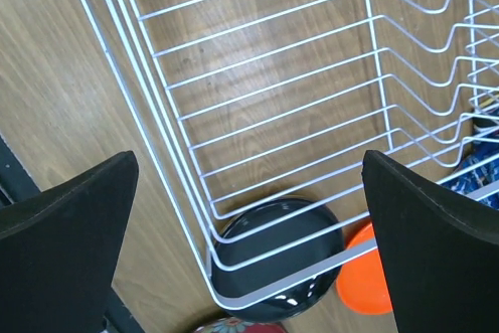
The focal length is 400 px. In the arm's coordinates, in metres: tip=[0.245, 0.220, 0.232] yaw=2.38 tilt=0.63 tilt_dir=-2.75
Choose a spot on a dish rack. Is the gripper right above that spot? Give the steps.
Dish rack: at (276, 35)
Where the gripper would land: (185, 60)
Gap right in the picture ≈ 0.083 m
Gap up in the picture ≈ 0.019 m
Picture right, in the arm's axes = (cos(yaw), sin(yaw)) = (cos(2.38), sin(2.38)) = (-0.724, 0.690)
Picture up, in the arm's axes = (-sin(yaw), cos(yaw)) = (-0.690, -0.724)
Move = gap right · picture right + gap up · picture up = 0.083 · (-0.724, 0.690) + 0.019 · (-0.690, -0.724) = (-0.073, 0.044) m
New position = tip + move = (0.245, 0.220) + (-0.073, 0.044) = (0.172, 0.264) m
Distance to move = √((-0.073)² + 0.044²) = 0.085 m
Lined up (within 0.02 m)? 0.085 ≥ 0.02, so no
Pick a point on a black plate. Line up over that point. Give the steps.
Black plate: at (239, 282)
Where the gripper would land: (185, 60)
Gap right in the picture ≈ 0.040 m
Gap up in the picture ≈ -0.239 m
Picture right, in the arm's axes = (cos(yaw), sin(yaw)) = (cos(2.38), sin(2.38)) = (-0.724, 0.690)
Picture up, in the arm's axes = (-sin(yaw), cos(yaw)) = (-0.690, -0.724)
Move = gap right · picture right + gap up · picture up = 0.040 · (-0.724, 0.690) + (-0.239) · (-0.690, -0.724) = (0.136, 0.201) m
New position = tip + move = (0.245, 0.220) + (0.136, 0.201) = (0.381, 0.421) m
Distance to move = √(0.136² + 0.201²) = 0.243 m
Lined up already (within 0.02 m)? 0.243 ≥ 0.02, so no
